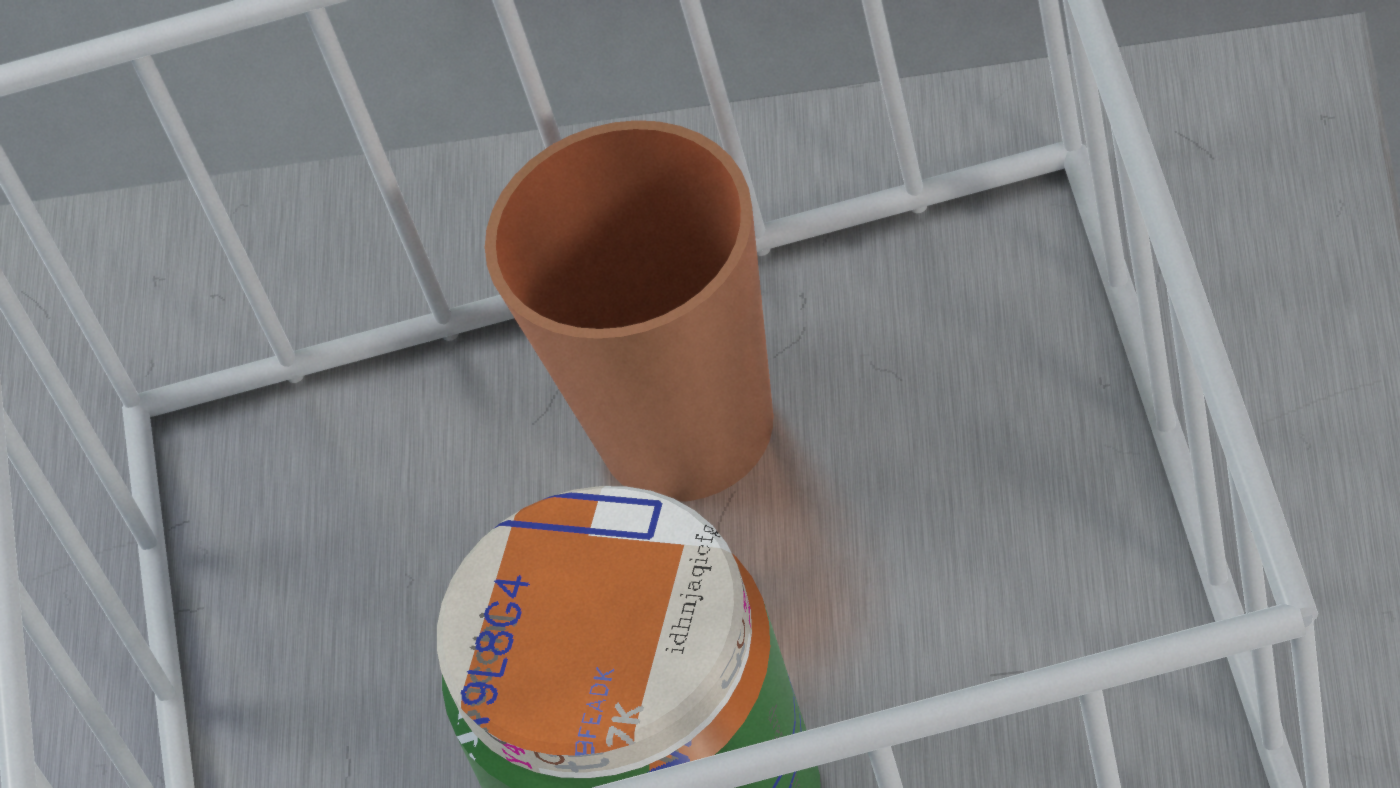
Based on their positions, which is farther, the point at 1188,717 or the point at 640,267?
the point at 640,267

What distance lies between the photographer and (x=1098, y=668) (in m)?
0.763

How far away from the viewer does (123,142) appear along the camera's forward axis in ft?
6.520

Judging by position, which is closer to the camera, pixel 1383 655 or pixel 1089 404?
pixel 1383 655

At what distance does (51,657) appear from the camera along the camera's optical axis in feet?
2.836

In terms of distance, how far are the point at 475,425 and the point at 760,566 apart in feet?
0.330

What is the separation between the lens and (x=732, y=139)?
99.8 centimetres

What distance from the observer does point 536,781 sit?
85.4 cm

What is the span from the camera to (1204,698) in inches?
36.61

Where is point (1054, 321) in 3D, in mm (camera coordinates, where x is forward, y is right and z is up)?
(1008, 100, 20)

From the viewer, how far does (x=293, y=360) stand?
104.0 cm

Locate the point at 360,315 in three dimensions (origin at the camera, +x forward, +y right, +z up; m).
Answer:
(1.057, -0.100, 0.023)

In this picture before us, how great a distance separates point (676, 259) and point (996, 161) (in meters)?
0.106

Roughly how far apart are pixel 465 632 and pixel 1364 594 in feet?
0.798

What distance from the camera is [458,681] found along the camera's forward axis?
85.4 centimetres

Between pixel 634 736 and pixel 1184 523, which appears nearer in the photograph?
pixel 634 736

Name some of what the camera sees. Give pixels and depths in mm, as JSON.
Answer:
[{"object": "cup", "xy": [637, 261], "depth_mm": 991}]

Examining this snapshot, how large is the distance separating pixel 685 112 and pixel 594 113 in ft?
2.823
